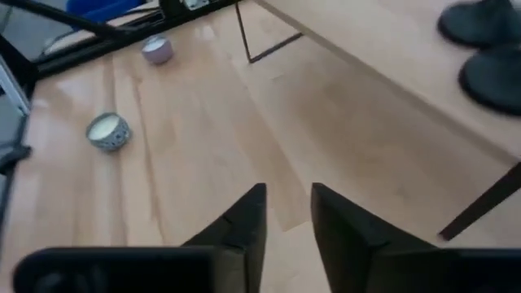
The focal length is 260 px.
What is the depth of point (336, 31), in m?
0.270
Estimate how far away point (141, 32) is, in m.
0.618
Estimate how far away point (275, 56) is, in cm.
49.9
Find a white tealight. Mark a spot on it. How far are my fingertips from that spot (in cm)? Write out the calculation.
Where the fingertips would meet: at (287, 193), depth ≈ 10.9 cm
White tealight: at (103, 127), depth ≈ 42.5 cm
Forward = object depth − fingertip depth = 42.5 − 10.9 = 31.6 cm
Right of the fingertips ≈ -26.8 cm
Down from the fingertips ≈ -5.3 cm
Total distance = √(forward² + right² + down²) = √(31.6² + (-26.8)² + (-5.3)²) = 41.8 cm
